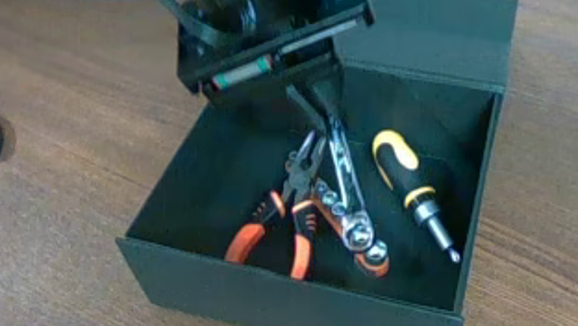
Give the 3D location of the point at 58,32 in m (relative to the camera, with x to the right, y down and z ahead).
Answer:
(-0.227, -0.130, 0.639)

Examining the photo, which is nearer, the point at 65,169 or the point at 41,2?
the point at 65,169

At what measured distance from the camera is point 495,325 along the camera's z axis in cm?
38.0

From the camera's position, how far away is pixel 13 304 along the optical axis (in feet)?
1.42

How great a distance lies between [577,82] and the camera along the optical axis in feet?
1.72

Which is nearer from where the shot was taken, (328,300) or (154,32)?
(328,300)

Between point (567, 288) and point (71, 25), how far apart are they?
0.53 m

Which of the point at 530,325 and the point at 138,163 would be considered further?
the point at 138,163

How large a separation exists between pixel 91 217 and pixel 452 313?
0.956 ft

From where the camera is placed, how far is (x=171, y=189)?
0.41 metres

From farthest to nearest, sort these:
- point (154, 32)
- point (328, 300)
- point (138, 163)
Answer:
point (154, 32)
point (138, 163)
point (328, 300)

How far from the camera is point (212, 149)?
45.1cm

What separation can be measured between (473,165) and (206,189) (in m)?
0.20

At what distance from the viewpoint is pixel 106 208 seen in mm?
481

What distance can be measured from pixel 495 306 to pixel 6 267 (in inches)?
13.53

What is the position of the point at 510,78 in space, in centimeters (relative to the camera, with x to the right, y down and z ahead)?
(20.5, -7.8, 53.6)

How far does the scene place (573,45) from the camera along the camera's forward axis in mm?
560

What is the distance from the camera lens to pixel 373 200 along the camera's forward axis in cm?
45.5

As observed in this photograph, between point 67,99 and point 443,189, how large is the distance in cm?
34.5

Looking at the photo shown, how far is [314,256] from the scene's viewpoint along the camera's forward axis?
42.5 centimetres

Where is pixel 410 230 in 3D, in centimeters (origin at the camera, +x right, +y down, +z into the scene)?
(9.0, 5.0, 43.3)

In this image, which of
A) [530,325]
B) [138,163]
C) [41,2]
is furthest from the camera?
[41,2]

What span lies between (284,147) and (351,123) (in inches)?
2.38
